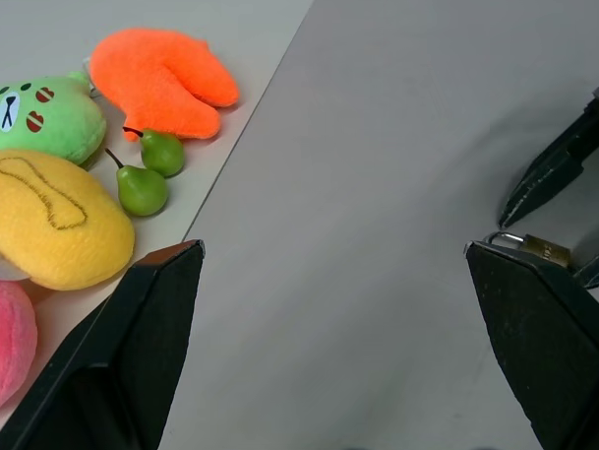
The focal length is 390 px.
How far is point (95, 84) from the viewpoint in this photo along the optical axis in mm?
252

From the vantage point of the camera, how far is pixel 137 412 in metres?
0.065

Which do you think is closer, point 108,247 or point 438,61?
point 108,247

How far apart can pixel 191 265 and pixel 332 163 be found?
157 millimetres

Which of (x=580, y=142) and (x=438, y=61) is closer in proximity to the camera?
(x=580, y=142)

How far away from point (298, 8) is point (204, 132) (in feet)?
0.512

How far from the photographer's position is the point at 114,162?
0.835 ft

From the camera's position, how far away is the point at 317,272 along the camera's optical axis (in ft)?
0.660

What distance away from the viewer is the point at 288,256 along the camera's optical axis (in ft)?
0.684

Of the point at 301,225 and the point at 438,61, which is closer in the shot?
the point at 301,225

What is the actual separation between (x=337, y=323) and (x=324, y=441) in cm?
5.1

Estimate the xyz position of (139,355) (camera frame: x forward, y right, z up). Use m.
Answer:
(0.065, -0.027, -0.022)

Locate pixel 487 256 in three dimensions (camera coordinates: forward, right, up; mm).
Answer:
(93, 46, -8)

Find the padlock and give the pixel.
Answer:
(542,250)

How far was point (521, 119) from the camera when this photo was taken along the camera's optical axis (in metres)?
0.231

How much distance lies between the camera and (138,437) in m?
0.066

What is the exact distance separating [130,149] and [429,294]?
20.9cm

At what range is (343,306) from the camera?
7.46 inches
